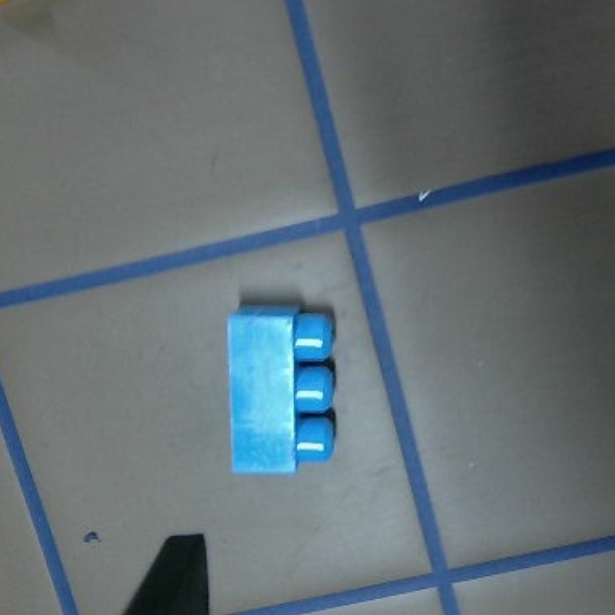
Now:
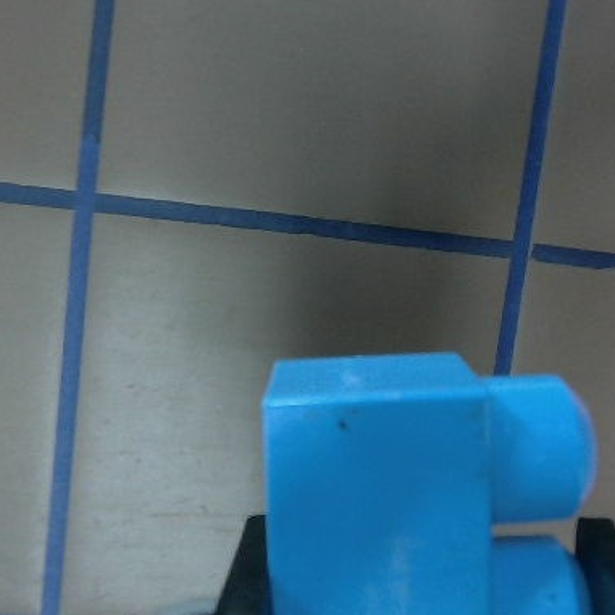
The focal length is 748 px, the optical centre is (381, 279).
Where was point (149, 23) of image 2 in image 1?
out of view
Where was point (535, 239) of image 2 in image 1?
out of view
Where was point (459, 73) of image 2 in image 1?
out of view
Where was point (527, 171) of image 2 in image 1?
out of view
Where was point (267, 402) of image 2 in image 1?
moved
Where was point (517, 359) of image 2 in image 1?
out of view
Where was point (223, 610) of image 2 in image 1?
on the gripper
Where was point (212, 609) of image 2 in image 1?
on the gripper
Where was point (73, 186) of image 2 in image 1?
out of view
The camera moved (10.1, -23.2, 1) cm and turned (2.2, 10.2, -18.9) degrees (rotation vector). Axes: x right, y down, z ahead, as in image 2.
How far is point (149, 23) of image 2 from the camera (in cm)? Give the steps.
Same point in image 1: out of view, so can't triangulate
Estimated depth ≈ 38.9 cm
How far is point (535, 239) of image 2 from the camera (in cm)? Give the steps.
Same point in image 1: out of view, so can't triangulate
Estimated depth ≈ 42.5 cm
